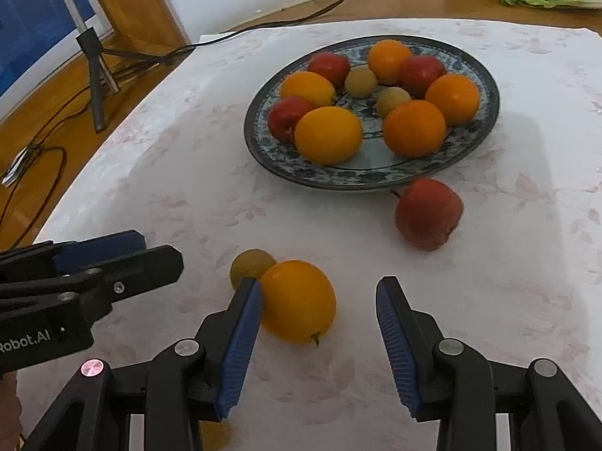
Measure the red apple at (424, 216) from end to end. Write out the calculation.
Real size ≈ 3.0 cm
Endpoints: (407, 241), (446, 186)
Size in pixels = sqrt((446 - 407)^2 + (241 - 186)^2) = 67 px
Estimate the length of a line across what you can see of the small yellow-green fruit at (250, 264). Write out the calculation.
Real size ≈ 2.2 cm
Endpoints: (230, 275), (271, 255)
Size in pixels = sqrt((271 - 230)^2 + (275 - 255)^2) = 46 px
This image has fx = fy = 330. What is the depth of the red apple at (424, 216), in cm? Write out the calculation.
Distance = focal length * real size / size in pixels = 330 * 3.0 / 67 = 14.8 cm
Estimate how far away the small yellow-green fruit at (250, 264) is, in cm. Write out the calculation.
Distance = focal length * real size / size in pixels = 330 * 2.2 / 46 = 15.8 cm
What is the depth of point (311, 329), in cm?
11.7
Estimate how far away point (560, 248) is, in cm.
13.0
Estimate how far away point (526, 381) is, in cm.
6.4
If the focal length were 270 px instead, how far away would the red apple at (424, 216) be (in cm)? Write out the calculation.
Distance = focal length * real size / size in pixels = 270 * 3.0 / 67 = 12.1 cm
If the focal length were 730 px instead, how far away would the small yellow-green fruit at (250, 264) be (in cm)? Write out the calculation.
Distance = focal length * real size / size in pixels = 730 * 2.2 / 46 = 34.9 cm
